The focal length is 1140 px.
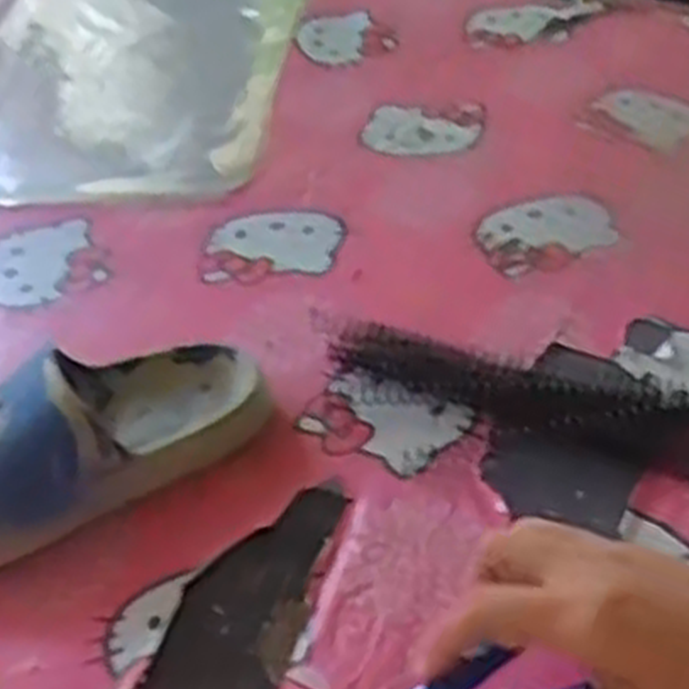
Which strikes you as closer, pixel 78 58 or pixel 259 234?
pixel 259 234

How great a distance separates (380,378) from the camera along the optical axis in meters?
0.56

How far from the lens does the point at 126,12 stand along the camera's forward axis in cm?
92.0

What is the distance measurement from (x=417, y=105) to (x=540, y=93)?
85mm

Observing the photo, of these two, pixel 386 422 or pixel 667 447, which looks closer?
pixel 667 447

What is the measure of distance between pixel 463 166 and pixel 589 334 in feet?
0.67

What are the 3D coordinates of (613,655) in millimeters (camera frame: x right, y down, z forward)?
(87, 101, 357)

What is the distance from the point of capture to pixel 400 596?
18.32 inches

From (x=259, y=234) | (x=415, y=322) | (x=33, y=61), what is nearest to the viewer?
(x=415, y=322)

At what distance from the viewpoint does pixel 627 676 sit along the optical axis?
35.5 cm

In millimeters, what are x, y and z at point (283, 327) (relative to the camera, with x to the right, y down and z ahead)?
(-32, -8, 620)

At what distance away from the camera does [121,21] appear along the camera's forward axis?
911 mm

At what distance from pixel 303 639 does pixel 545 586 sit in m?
0.12

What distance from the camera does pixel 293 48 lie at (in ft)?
2.90

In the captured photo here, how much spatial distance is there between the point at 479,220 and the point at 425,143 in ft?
0.29

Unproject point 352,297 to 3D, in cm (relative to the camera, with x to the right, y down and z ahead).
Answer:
(0.5, -2.6, 64.2)

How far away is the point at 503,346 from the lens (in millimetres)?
599

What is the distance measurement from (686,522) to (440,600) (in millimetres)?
114

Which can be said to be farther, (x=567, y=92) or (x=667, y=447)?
(x=567, y=92)

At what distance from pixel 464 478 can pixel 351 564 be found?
71 mm

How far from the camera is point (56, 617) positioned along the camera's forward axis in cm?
48.2

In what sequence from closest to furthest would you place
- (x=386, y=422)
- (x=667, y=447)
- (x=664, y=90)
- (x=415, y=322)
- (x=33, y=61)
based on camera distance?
1. (x=667, y=447)
2. (x=386, y=422)
3. (x=415, y=322)
4. (x=664, y=90)
5. (x=33, y=61)

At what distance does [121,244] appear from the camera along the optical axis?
27.51 inches
